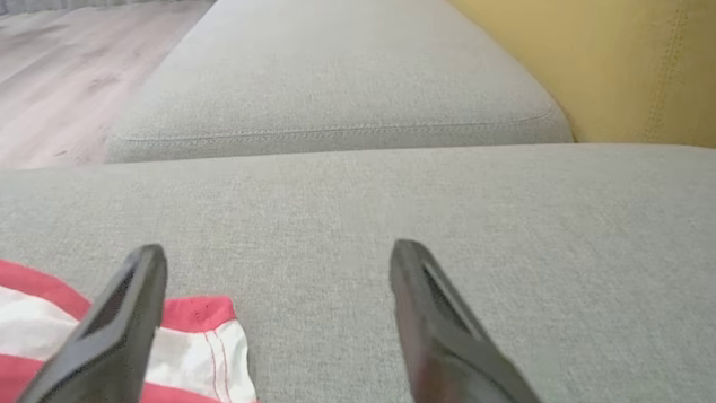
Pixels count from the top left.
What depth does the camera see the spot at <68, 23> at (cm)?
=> It's about 305.7 cm away.
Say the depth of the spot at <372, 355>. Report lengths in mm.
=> Roughly 249 mm from the viewpoint.
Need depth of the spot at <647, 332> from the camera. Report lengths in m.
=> 0.272 m, roughly.
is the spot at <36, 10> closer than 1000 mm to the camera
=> no
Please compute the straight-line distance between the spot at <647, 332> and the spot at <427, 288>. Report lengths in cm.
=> Just about 21.5 cm.
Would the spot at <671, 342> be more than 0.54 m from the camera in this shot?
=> no
